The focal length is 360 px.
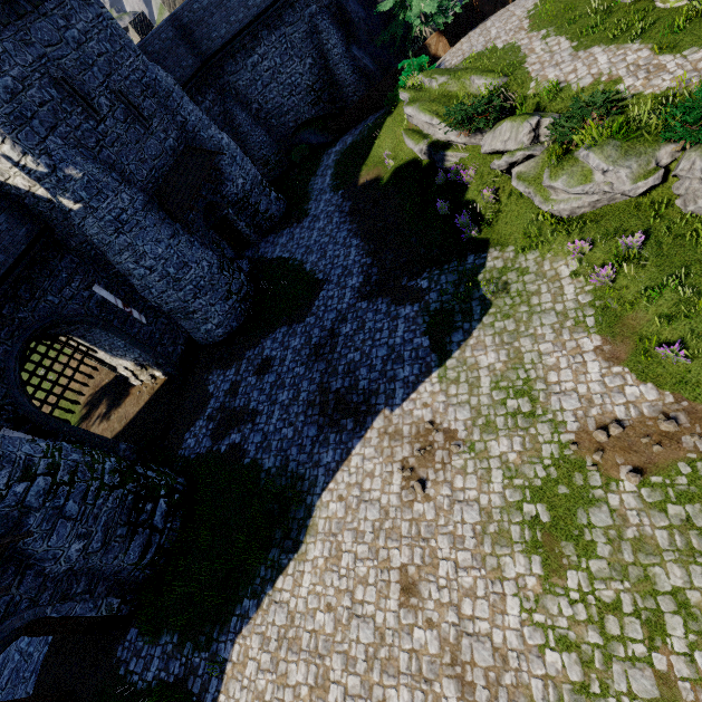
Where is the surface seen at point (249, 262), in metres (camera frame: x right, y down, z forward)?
(-6.50, -5.63, 22.72)

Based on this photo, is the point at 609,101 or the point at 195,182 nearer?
the point at 609,101

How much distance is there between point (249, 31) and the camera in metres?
23.0

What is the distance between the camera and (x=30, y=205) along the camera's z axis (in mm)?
14640

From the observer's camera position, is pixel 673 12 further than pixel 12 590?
Yes

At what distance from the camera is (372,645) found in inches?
344

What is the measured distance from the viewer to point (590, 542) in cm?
784

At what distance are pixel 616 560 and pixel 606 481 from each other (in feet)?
5.27

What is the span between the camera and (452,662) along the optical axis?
7890 millimetres

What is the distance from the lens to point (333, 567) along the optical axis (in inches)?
399

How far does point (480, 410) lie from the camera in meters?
10.5

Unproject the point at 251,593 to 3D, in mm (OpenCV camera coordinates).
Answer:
(-3070, 7461, 11028)

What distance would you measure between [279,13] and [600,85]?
21.3m

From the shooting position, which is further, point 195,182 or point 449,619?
point 195,182

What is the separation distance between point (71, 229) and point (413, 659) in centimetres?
1981

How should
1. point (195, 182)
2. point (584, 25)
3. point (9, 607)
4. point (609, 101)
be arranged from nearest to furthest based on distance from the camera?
point (9, 607) → point (609, 101) → point (584, 25) → point (195, 182)

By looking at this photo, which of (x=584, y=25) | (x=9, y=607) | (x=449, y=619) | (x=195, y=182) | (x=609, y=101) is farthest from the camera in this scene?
(x=195, y=182)

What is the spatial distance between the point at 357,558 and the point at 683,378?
30.7 feet

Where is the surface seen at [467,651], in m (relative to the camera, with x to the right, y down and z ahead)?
(2.54, 6.57, 7.87)

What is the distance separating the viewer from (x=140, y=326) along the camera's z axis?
18777 mm

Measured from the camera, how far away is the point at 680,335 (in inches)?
348

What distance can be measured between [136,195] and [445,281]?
1394cm

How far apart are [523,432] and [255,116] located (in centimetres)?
2837
